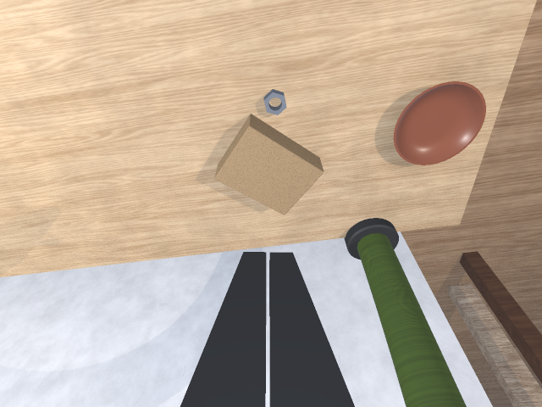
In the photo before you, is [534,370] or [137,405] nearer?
[137,405]

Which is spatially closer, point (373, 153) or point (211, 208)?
point (373, 153)

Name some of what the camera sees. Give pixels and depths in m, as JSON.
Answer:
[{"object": "bowl", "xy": [439, 123], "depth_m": 0.390}, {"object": "nut", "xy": [279, 108], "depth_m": 0.368}, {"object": "box", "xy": [268, 166], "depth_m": 0.383}]

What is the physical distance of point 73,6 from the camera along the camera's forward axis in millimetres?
307

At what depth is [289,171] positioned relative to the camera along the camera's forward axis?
1.276 ft

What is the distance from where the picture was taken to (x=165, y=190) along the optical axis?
45.5 cm

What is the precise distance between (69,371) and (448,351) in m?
0.822

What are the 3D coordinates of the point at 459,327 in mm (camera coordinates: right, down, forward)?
(1296, 853, 1994)

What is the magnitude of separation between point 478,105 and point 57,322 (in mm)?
1024

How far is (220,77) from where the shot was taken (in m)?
0.353

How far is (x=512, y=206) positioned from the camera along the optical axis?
52.46 inches

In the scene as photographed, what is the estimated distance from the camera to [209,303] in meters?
0.750

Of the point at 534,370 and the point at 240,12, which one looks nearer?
the point at 240,12

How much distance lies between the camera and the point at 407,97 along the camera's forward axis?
0.372 m

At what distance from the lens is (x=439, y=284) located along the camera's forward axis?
66.46 inches

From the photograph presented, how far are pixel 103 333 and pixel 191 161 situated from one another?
57.6cm

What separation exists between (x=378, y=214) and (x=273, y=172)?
0.706 ft

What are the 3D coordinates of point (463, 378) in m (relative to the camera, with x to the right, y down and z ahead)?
(0.358, 0.325, 0.539)
